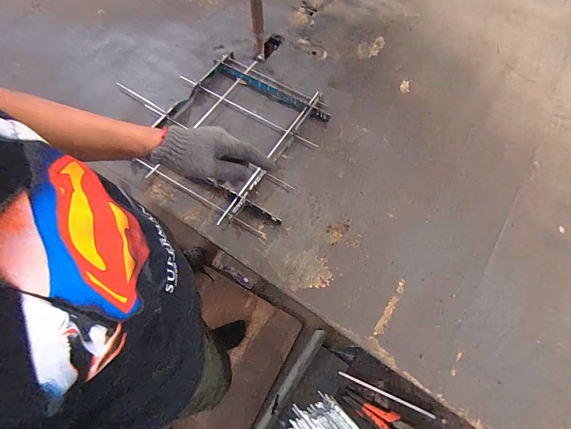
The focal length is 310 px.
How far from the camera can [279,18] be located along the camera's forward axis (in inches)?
32.83

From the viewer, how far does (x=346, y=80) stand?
74.6 cm

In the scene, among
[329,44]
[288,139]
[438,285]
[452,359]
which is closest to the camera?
[452,359]

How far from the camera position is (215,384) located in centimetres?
65.3

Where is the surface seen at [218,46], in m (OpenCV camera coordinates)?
(-0.169, -0.420, 0.777)

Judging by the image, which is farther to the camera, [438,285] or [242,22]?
[242,22]

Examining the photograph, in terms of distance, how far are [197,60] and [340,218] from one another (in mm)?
535

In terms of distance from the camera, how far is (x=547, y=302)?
1.821ft

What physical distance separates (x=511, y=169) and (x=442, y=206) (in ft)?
0.586

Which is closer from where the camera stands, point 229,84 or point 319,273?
point 319,273

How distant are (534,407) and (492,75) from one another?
0.725 m

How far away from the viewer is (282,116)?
0.702 meters

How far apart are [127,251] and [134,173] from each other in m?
0.362

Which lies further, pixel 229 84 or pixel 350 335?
pixel 229 84

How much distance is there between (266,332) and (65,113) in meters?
1.138

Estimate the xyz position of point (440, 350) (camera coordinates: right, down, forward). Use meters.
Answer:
(0.262, 0.229, 0.522)

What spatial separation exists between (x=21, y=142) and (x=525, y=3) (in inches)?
46.93

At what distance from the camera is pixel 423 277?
1.882 ft

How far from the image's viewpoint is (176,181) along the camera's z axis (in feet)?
2.041

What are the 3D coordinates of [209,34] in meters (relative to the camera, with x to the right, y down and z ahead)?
(-0.198, -0.467, 0.807)

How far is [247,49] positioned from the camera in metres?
0.781

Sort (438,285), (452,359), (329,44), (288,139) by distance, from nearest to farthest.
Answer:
(452,359) < (438,285) < (288,139) < (329,44)

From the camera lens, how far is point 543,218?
621 mm
